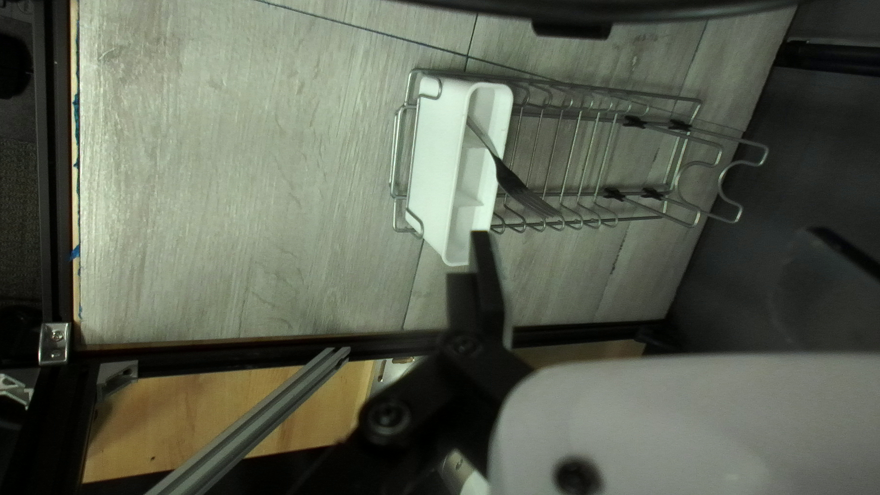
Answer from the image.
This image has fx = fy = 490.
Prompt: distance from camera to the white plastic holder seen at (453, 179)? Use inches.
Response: 15.7 inches

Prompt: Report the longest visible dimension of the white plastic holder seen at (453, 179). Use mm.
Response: 153 millimetres

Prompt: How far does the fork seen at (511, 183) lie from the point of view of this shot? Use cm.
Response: 40.2 centimetres

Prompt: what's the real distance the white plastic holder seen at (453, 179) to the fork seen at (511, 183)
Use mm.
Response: 47 millimetres

